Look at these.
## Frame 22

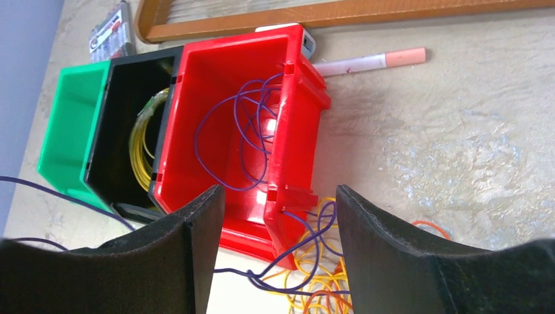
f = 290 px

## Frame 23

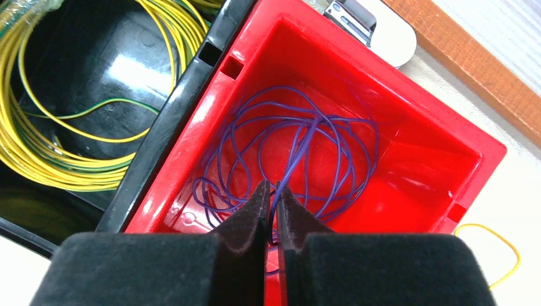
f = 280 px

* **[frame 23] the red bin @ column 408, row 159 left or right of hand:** right
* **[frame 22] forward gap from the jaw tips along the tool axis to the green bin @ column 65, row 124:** 19.4 cm
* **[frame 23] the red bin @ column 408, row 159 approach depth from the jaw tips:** 1.4 cm
